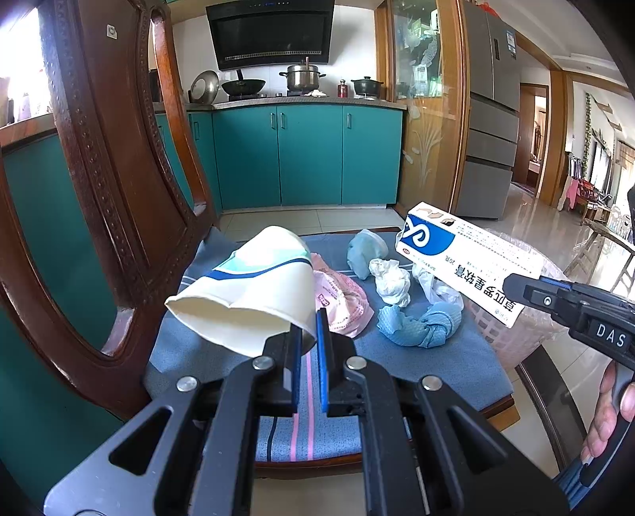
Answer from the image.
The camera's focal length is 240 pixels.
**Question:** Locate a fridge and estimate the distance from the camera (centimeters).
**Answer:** column 492, row 111, 114.0 centimeters

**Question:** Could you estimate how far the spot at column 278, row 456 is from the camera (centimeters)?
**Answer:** Approximately 15.2 centimeters

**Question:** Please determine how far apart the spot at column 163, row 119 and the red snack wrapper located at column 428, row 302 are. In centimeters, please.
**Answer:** I can't spot any red snack wrapper.

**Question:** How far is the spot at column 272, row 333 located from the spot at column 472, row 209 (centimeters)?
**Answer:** Approximately 198.8 centimeters

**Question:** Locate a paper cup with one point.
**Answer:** column 254, row 293

